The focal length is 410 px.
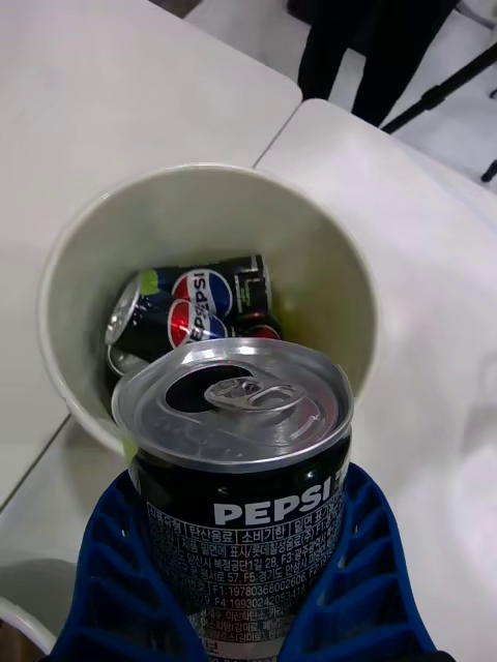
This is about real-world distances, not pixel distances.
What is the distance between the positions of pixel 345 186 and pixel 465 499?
17.17 inches

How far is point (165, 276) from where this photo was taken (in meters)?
0.325

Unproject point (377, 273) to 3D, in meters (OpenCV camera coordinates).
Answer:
(0.175, -0.080, 0.546)

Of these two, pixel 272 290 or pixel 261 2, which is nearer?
pixel 272 290

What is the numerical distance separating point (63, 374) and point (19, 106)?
0.515m

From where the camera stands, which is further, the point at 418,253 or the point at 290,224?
the point at 418,253

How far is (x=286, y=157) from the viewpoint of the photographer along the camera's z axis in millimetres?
591

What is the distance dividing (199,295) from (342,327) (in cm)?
11.2

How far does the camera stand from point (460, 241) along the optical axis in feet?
1.936

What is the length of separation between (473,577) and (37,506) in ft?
1.491

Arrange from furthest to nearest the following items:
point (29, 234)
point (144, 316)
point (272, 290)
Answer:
1. point (29, 234)
2. point (272, 290)
3. point (144, 316)

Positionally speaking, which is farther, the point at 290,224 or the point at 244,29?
the point at 244,29

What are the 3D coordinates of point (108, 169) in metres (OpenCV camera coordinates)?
(-0.183, -0.217, 0.534)

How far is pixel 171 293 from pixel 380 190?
41.9cm

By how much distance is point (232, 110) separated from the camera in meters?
0.608

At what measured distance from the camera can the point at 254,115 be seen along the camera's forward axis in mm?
610

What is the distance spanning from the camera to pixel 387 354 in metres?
0.507

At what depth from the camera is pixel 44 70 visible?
1.890 ft

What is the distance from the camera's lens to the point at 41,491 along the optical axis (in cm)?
39.1

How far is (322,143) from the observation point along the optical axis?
0.614 meters

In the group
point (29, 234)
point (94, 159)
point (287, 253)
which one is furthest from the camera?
point (94, 159)

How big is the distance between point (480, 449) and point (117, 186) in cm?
48.5

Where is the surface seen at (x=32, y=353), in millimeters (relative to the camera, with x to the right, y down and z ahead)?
(-230, 22, 434)
